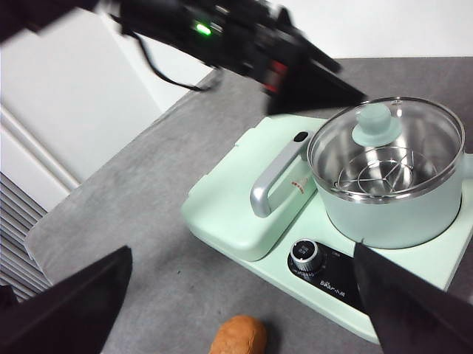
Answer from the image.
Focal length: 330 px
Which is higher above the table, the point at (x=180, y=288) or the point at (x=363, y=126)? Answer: the point at (x=363, y=126)
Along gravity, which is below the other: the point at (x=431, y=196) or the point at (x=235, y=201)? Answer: the point at (x=235, y=201)
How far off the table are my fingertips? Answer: approx. 30.6 cm
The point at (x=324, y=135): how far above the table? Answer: approx. 14.6 cm
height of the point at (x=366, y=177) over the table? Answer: approx. 8.7 cm
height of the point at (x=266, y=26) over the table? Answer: approx. 31.4 cm
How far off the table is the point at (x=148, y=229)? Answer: approx. 0.0 cm
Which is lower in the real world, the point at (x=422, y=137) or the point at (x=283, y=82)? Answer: the point at (x=422, y=137)
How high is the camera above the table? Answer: approx. 40.3 cm
